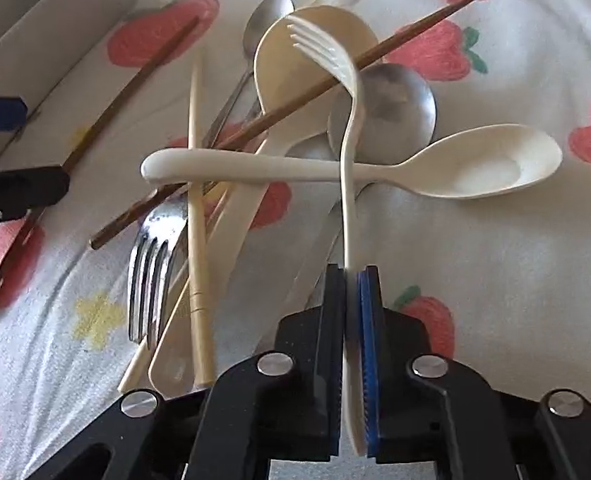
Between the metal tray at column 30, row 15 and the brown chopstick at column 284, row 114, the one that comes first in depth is the brown chopstick.
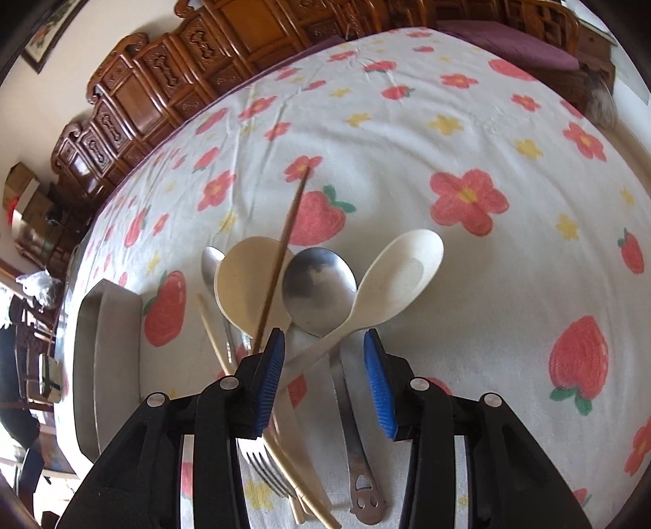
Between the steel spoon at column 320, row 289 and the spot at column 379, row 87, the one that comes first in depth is the steel spoon at column 320, row 289.
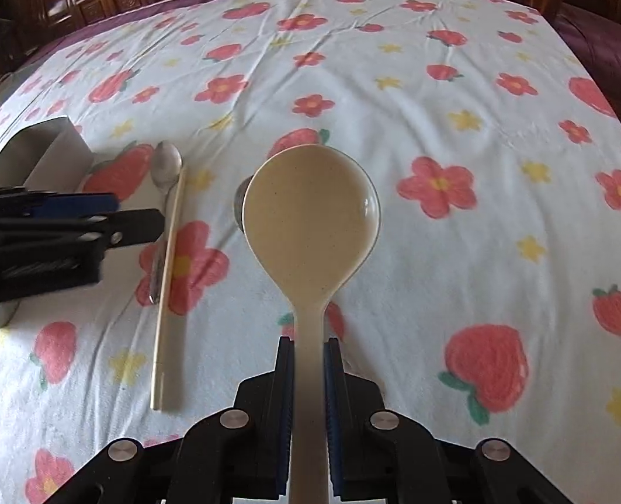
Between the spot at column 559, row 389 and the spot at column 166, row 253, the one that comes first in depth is the spot at column 559, row 389.
